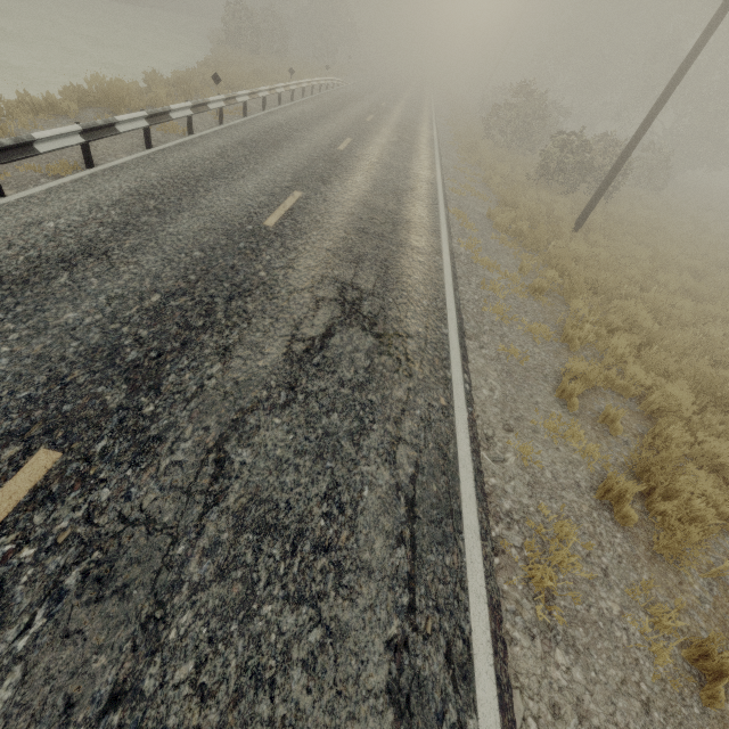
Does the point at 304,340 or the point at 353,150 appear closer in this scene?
the point at 304,340

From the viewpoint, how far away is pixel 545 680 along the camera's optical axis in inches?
111

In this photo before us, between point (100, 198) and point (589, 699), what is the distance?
8.94m

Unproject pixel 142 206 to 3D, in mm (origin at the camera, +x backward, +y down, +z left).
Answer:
(-6312, -2732, 3837)

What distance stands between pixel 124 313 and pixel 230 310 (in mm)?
1170

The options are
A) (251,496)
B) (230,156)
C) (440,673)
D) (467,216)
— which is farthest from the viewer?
(467,216)

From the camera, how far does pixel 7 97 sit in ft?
35.3

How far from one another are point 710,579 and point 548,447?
1950 millimetres

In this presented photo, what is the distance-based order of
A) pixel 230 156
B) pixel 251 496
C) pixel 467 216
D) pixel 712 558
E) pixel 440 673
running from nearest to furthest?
pixel 440 673
pixel 251 496
pixel 712 558
pixel 230 156
pixel 467 216

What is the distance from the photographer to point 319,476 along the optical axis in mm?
3369

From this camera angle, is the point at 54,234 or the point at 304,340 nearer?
the point at 304,340

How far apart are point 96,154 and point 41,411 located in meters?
7.73

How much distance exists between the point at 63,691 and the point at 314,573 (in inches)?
59.5

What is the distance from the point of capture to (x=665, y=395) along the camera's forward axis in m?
5.71

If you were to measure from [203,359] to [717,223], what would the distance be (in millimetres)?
26790

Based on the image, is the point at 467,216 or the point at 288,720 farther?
the point at 467,216

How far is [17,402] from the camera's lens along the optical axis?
3.16m

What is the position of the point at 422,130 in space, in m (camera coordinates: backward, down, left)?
(-20.44, -13.12, -3.23)

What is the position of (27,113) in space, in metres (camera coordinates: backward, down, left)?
(-8.98, -6.19, 8.29)

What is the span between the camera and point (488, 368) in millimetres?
5633

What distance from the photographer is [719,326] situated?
9047 mm

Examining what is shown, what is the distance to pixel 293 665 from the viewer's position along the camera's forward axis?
7.72ft

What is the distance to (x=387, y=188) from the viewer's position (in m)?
10.6
